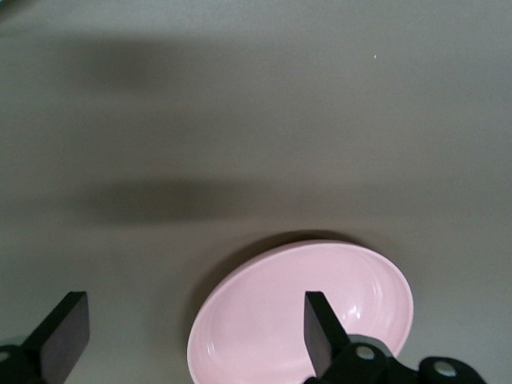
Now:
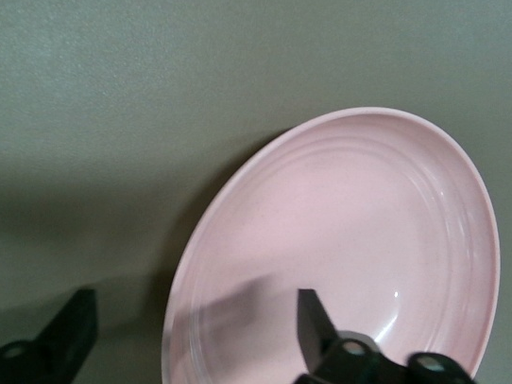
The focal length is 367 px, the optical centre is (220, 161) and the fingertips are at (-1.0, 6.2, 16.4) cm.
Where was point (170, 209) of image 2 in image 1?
[213, 259]
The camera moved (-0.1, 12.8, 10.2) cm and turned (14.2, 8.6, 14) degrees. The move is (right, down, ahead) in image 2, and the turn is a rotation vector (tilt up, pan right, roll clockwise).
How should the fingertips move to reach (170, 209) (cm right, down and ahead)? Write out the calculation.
In image 1: (213, 259)
Lens distortion: small
With the camera's turn undone = (213, 259) rotated by (-14.2, -8.6, -14) degrees = (193, 372)
Parallax in y = 372 − 209 = 163 px
Pixels from centre = 372 − 161 = 211 px
Depth = (focal length × move down − pixels from centre × move ahead) / parallax = (367 × 12.8 − 211 × 10.2) / 163 = (4697.6 − 2152.2) / 163 = 2545.4 / 163 = 15.6 cm
Right of the camera = (x − centre x) × depth / focal length = (170 − 220) × 15.6 / 367 = -2.1 cm
Down from the camera = (y − centre y) × depth / focal length = (209 − 161) × 15.6 / 367 = 2.0 cm
Offset = (right, down, depth) − fingertips = (-2.1, 2.0, 15.6) − (-1.0, 6.2, 16.4) = (-1.1, -4.2, -0.8) cm
Between the fingers? no
